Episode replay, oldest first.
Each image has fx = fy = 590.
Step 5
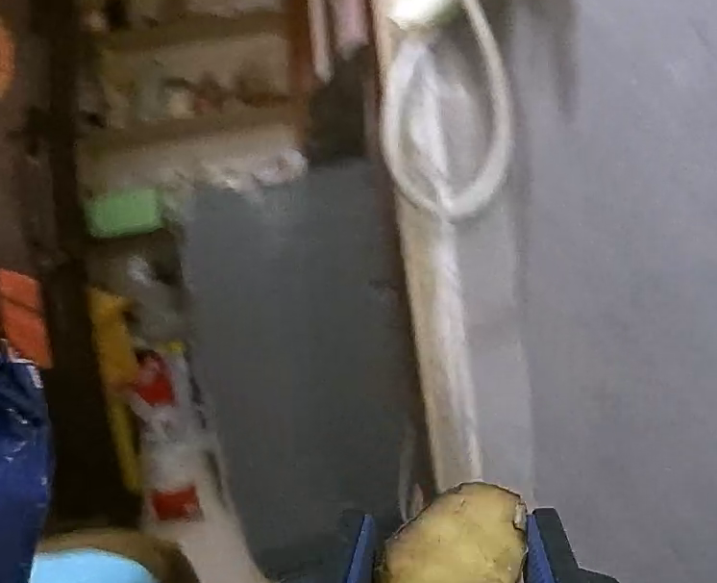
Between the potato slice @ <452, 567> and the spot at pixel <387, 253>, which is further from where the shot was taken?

the spot at pixel <387, 253>

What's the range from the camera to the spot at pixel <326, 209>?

approximately 120 cm

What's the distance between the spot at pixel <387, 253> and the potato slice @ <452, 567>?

approximately 114 cm

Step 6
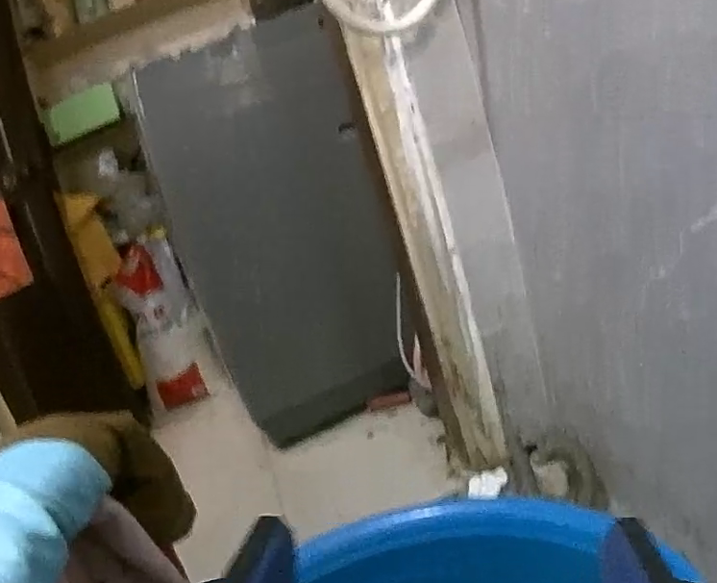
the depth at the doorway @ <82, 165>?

approximately 164 cm

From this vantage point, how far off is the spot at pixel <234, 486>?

approximately 120 cm

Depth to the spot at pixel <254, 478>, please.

approximately 121 cm

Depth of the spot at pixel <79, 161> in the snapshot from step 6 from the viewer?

approximately 166 cm

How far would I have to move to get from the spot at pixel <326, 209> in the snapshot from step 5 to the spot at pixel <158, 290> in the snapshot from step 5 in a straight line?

approximately 74 cm

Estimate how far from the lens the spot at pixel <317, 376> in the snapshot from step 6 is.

approximately 126 cm

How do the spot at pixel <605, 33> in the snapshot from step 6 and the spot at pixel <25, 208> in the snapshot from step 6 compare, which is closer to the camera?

the spot at pixel <605, 33> in the snapshot from step 6

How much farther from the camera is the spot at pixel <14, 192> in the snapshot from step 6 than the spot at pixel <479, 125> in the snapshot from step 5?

54 cm

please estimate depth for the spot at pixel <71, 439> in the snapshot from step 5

approximately 148 cm

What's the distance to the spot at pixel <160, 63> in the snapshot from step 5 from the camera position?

approximately 198 cm

